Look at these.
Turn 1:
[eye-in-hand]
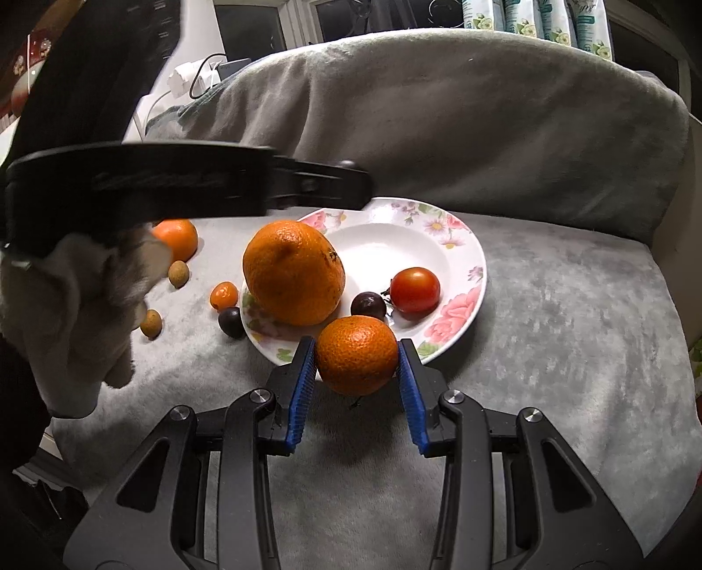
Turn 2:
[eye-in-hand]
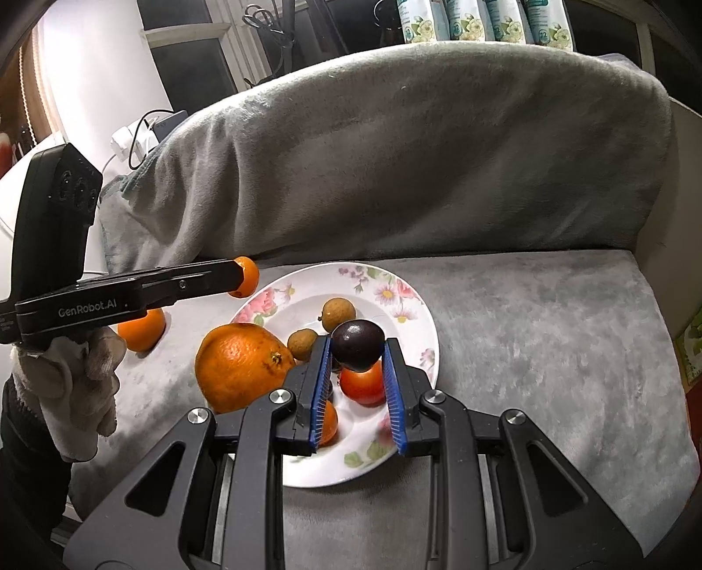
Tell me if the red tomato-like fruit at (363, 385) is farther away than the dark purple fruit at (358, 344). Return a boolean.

True

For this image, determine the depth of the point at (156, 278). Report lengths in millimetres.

112 millimeters

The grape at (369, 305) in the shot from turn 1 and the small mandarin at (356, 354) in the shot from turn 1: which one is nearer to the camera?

The small mandarin

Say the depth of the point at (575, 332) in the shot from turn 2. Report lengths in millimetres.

153 millimeters

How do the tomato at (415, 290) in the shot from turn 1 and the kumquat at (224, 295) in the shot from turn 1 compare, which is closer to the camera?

The tomato

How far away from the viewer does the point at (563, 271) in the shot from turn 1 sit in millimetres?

180 millimeters

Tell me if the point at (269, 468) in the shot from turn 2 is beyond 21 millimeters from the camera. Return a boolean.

True

